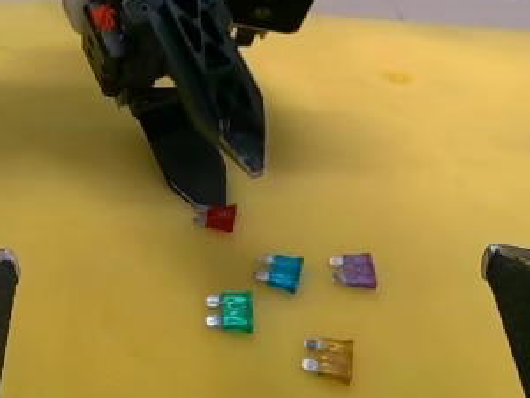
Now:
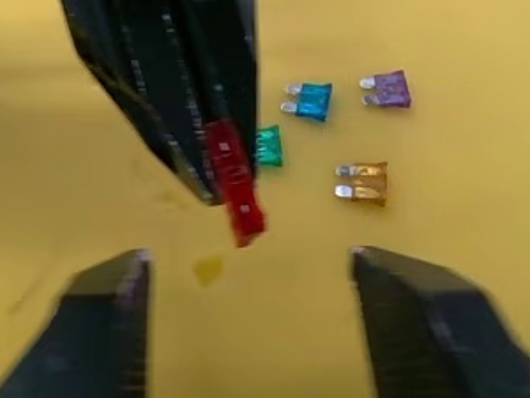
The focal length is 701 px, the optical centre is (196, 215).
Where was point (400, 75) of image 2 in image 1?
[367, 257]
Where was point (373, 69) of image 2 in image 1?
[342, 249]
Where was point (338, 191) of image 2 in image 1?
[305, 364]
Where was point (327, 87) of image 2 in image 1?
[299, 260]
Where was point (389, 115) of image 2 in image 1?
[356, 295]
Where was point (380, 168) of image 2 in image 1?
[346, 346]
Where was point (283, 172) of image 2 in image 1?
[253, 339]
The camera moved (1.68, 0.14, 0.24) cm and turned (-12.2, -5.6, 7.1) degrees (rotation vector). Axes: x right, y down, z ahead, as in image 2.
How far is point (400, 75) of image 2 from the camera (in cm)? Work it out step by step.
Match in image 1: (367, 257)
Lens distortion: small
With the camera's turn undone = (367, 257) rotated by (12.2, 5.6, -7.1) degrees = (439, 79)
Parallax in x = 439 - 400 = 39 px
Pixels from centre = 439 - 196 = 243 px
Depth = (focal length * move right - pixels from centre * move ahead) / parallax = (701 * 1.68 - 243 * 0.24) / 39 = (1177.68 - 58.32) / 39 = 1119.36 / 39 = 28.7 cm
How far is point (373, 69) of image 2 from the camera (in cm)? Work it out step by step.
Match in image 1: (342, 249)
Lens distortion: small
With the camera's turn undone = (342, 249) rotated by (12.2, 5.6, -7.1) degrees = (412, 74)
Parallax in x = 412 - 373 = 39 px
Pixels from centre = 412 - 196 = 216 px
Depth = (focal length * move right - pixels from centre * move ahead) / parallax = (701 * 1.68 - 216 * 0.24) / 39 = (1177.68 - 51.84) / 39 = 1125.84 / 39 = 28.9 cm
